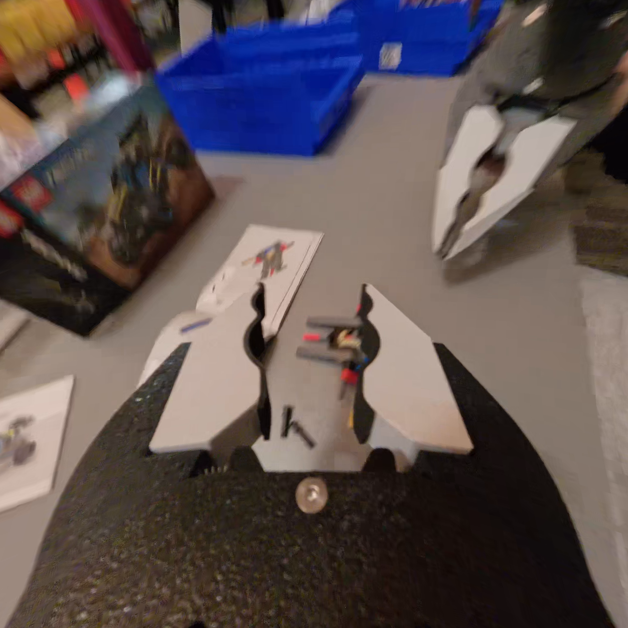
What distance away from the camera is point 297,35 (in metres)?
0.44

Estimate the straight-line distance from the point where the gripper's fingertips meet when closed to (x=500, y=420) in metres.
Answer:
0.11

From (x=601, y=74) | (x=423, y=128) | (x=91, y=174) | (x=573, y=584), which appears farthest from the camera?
(x=423, y=128)

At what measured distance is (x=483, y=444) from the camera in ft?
0.21

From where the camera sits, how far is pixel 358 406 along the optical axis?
77mm

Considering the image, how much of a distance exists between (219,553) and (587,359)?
27.3 centimetres

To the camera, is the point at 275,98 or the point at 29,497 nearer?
the point at 29,497

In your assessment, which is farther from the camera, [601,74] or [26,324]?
[26,324]

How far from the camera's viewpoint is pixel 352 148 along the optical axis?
40.2 centimetres

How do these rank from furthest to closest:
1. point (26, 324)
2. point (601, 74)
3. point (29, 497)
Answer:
point (26, 324) > point (29, 497) > point (601, 74)

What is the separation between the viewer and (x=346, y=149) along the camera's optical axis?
1.323ft

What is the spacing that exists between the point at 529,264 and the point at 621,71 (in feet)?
0.45

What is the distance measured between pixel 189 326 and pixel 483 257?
30.0 centimetres

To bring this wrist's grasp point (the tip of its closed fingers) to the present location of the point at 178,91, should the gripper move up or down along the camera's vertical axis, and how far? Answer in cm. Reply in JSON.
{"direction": "up", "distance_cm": 31.2}

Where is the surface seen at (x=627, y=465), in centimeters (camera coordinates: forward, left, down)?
(21.5, -25.6, 12.4)

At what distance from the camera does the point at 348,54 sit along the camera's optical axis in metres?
0.44

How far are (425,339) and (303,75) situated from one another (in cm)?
59.0

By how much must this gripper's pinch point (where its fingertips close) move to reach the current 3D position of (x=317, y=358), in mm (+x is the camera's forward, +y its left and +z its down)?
(87, -3, 55)

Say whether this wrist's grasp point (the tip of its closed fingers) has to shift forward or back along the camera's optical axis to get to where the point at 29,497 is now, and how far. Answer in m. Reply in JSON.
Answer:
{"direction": "forward", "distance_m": 0.066}

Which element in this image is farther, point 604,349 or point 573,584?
point 604,349

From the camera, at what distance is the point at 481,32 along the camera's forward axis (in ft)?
1.66

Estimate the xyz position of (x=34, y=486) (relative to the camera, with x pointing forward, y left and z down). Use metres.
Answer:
(0.223, 0.236, 0.146)

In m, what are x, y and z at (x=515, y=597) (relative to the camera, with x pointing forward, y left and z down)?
(0.039, -0.030, 0.042)

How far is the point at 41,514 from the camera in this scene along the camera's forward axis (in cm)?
21.2

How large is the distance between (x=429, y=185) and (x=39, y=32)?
1.94 m

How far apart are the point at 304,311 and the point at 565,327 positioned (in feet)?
0.73

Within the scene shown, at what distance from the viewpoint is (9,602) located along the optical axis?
186 millimetres
